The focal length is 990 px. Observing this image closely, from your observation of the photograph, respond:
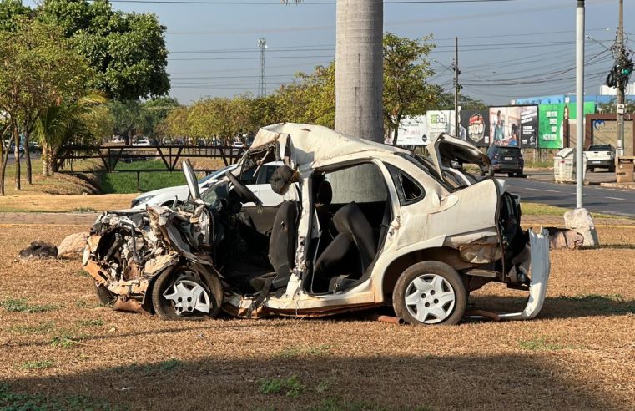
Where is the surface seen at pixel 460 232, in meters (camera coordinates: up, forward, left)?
(-0.24, 8.88, -1.28)

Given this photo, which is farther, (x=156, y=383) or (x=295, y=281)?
(x=295, y=281)

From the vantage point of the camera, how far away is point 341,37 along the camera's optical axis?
49.9 ft

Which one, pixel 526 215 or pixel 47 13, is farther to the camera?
pixel 47 13

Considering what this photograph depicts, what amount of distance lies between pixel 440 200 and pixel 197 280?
238 centimetres

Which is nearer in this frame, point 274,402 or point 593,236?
point 274,402

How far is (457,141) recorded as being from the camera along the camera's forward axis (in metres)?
9.62

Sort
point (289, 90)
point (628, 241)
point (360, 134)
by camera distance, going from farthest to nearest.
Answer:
point (289, 90) → point (628, 241) → point (360, 134)

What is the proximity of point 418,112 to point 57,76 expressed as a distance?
1870 cm

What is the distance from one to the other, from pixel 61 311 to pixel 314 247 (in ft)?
9.27

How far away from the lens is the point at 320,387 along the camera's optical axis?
256 inches

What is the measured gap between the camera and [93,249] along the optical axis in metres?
9.99

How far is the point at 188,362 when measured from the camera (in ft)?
24.2

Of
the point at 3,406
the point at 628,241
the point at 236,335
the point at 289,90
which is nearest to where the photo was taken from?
the point at 3,406

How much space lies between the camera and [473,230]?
8.86m

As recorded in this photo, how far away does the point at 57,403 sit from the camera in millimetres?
6117

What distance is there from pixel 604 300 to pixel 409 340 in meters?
3.59

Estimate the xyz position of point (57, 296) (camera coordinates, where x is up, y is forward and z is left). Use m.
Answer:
(-1.04, 11.24, 2.94)

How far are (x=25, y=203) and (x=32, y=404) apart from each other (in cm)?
2193

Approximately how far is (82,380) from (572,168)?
4366cm

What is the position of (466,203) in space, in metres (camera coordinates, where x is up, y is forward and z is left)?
(0.02, 8.90, -1.34)

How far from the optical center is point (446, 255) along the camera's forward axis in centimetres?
907

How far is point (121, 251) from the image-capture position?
392 inches
